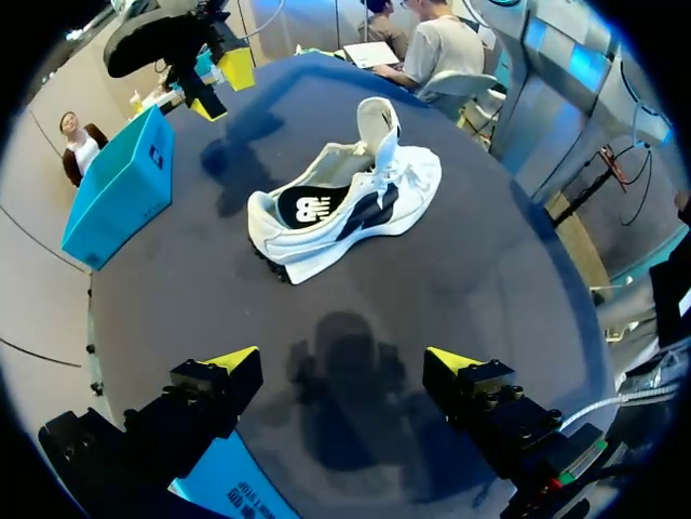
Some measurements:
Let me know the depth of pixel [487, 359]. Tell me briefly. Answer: I'd estimate 24.0 cm.
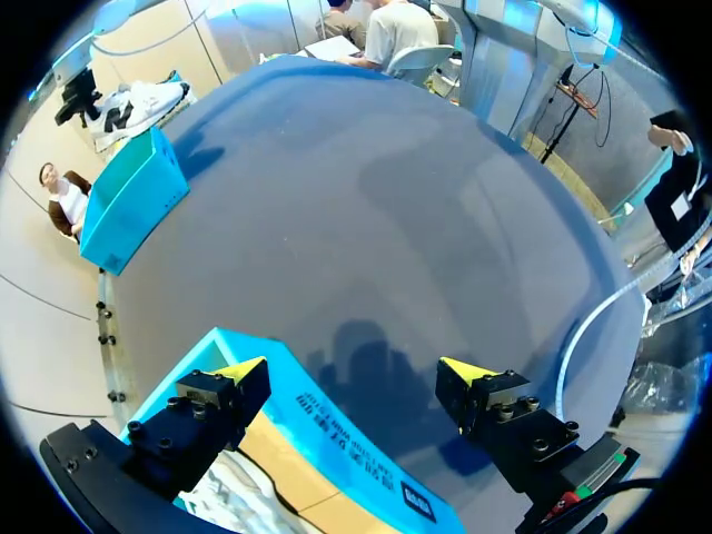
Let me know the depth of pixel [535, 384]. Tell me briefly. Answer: I'd estimate 24.0 cm.
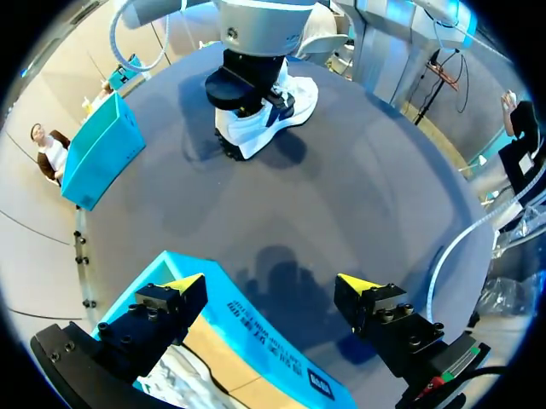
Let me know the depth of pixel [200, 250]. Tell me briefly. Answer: I'd estimate 30.5 cm.
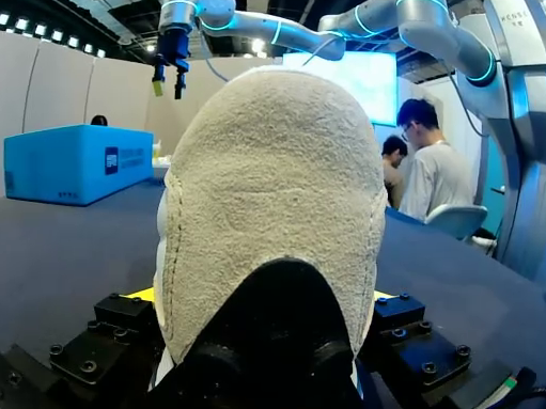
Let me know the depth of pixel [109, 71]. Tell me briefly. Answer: I'd estimate 165.5 cm.
